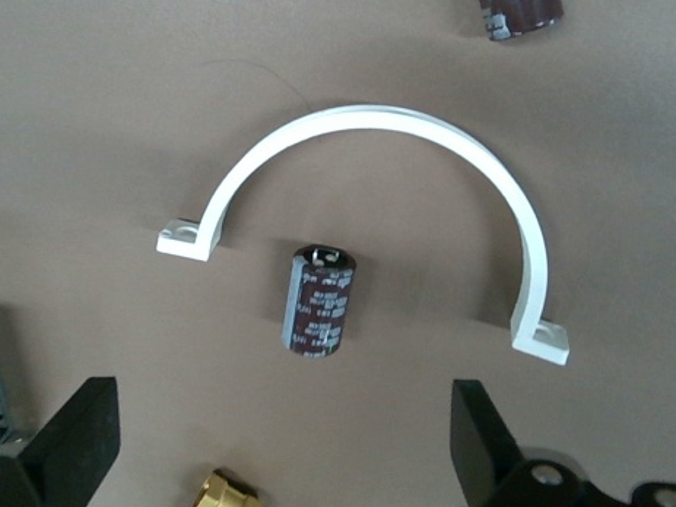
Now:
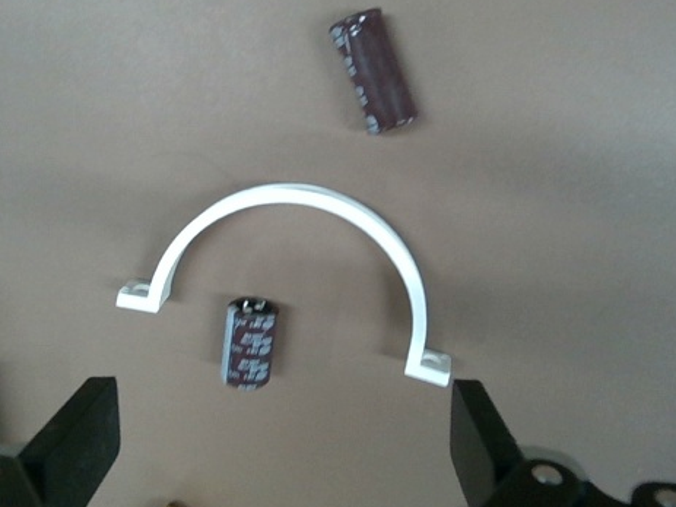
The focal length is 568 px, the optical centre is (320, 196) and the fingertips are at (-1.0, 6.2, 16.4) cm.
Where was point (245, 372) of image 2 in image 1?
[314, 337]
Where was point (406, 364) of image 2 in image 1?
[515, 336]
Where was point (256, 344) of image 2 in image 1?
[328, 304]
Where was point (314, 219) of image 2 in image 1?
[407, 150]
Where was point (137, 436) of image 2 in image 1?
[180, 396]
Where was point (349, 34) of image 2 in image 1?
out of view
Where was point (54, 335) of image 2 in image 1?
[84, 280]
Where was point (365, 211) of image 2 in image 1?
[475, 142]
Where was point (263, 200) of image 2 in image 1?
[342, 126]
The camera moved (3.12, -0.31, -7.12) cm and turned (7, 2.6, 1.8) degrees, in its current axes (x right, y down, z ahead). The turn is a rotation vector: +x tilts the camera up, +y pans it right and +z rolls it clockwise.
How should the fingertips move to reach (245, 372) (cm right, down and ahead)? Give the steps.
In image 1: (314, 337)
Lens distortion: small
Without the rotation = (314, 337) rotated by (-7, -2.6, -1.8) degrees = (293, 414)
Parallax in x = 293 - 245 = 48 px
Pixels from centre = 293 - 320 = -27 px
Depth = (focal length * move right - pixels from centre * move ahead) / parallax = (568 * 3.12 - (-27) * (-7.12)) / 48 = (1772.16 - 192.24) / 48 = 1579.92 / 48 = 32.9 cm
Right of the camera = (x - centre x) * depth / focal length = (245 - 320) * 32.9 / 568 = -4.3 cm
Down from the camera = (y - centre y) * depth / focal length = (372 - 196) * 32.9 / 568 = 10.2 cm
Offset = (right, down, depth) - fingertips = (-4.3, 10.2, 32.9) - (-1.0, 6.2, 16.4) = (-3.3, 4.0, 16.5) cm
Between the fingers? no
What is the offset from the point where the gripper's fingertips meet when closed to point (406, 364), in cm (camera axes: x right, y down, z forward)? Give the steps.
In image 1: (515, 336)
Lens distortion: small
Without the rotation = (515, 336) rotated by (-7, -2.6, -1.8) degrees = (499, 404)
Parallax in x = 499 - 406 = 93 px
Pixels from centre = 499 - 320 = 179 px
Depth = (focal length * move right - pixels from centre * move ahead) / parallax = (568 * 3.12 - 179 * (-7.12)) / 93 = (1772.16 - (-1274.48)) / 93 = 3046.64 / 93 = 32.8 cm
Right of the camera = (x - centre x) * depth / focal length = (406 - 320) * 32.8 / 568 = 5.0 cm
Down from the camera = (y - centre y) * depth / focal length = (364 - 196) * 32.8 / 568 = 9.7 cm
Offset = (right, down, depth) - fingertips = (5.0, 9.7, 32.8) - (-1.0, 6.2, 16.4) = (6.0, 3.5, 16.4) cm
Between the fingers? no
